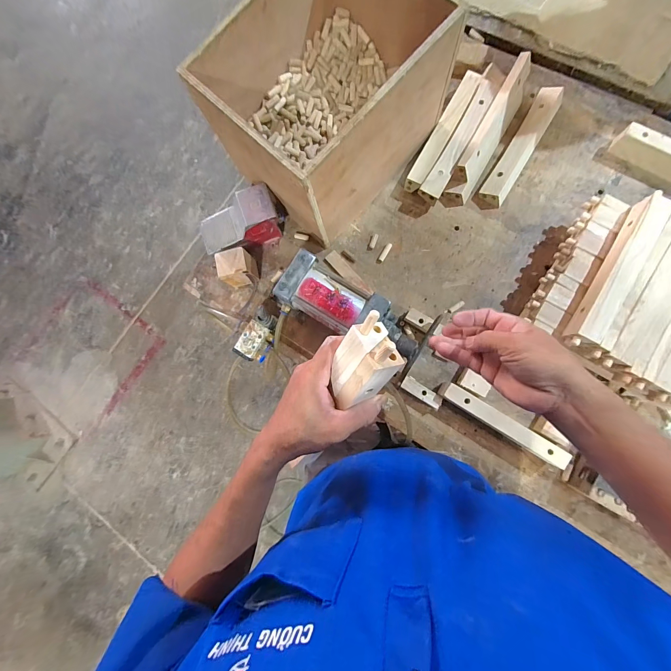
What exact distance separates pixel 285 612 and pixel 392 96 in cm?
56.9

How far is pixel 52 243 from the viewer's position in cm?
161.6

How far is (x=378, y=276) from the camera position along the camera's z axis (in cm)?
63.3

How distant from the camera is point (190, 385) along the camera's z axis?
1453mm

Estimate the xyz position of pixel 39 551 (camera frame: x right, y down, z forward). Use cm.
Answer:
(-134.9, 98.1, 145.3)

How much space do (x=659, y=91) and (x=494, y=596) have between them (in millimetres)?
917

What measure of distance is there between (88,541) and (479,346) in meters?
1.874

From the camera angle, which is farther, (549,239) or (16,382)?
(16,382)

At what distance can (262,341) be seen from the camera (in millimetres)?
613

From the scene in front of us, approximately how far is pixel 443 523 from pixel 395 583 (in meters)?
0.092

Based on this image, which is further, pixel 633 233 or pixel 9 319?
pixel 9 319

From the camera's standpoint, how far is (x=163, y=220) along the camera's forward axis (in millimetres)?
1587

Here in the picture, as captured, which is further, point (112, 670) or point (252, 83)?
point (252, 83)

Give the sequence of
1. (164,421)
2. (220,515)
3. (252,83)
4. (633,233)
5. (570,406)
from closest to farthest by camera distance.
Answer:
(570,406) < (220,515) < (633,233) < (252,83) < (164,421)

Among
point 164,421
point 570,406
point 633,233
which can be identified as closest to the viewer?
point 570,406

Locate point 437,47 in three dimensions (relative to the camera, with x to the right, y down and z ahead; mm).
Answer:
(135, -382, 424)

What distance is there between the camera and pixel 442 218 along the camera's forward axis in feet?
2.079

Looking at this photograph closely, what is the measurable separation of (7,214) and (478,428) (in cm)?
236.3

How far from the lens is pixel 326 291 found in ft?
1.778

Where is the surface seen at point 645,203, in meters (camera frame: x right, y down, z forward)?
(0.479, -0.204, 0.494)

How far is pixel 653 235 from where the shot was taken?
0.481 m

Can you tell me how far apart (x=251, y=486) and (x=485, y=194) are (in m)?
0.635

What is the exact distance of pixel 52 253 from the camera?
1.610m
